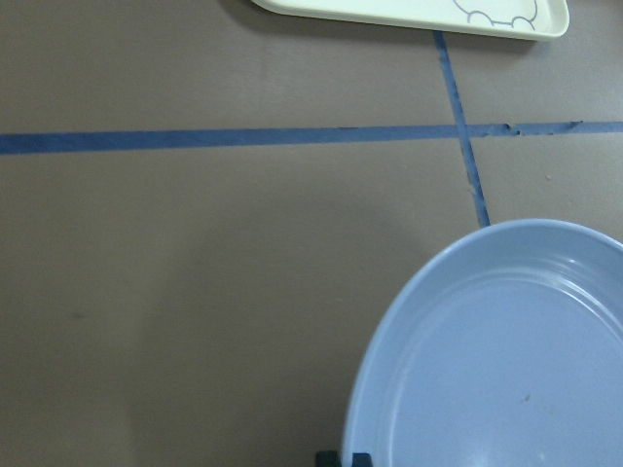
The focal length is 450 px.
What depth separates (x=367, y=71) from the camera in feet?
0.854

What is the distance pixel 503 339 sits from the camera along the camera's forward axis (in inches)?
8.16

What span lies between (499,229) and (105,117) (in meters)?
0.181

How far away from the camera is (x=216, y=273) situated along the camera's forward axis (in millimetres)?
208

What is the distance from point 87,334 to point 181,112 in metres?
0.108

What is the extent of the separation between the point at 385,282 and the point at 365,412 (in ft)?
0.265

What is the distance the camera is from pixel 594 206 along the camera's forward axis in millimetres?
314

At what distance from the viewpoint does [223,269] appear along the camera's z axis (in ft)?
0.686

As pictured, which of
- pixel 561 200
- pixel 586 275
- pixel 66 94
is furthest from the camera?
pixel 561 200

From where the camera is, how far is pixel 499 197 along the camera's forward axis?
0.927ft

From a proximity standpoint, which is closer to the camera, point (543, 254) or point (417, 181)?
point (543, 254)

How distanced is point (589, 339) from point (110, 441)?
0.221 m

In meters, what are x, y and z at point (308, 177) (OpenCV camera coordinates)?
(-0.002, -0.030, 0.233)

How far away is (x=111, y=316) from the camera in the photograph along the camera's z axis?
0.616 feet

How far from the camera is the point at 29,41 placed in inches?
7.73

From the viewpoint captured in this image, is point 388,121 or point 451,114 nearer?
point 388,121

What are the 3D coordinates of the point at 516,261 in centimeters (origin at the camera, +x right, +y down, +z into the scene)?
(9.4, 1.2, 20.8)

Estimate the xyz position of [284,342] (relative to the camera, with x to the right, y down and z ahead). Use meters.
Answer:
(-0.013, 0.051, 0.214)

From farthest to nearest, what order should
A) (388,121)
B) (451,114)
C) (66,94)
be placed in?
(451,114), (388,121), (66,94)

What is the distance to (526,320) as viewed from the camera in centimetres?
21.2

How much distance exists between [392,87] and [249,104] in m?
0.090

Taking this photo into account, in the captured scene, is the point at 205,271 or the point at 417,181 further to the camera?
the point at 417,181

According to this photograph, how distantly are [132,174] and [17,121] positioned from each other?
50 mm
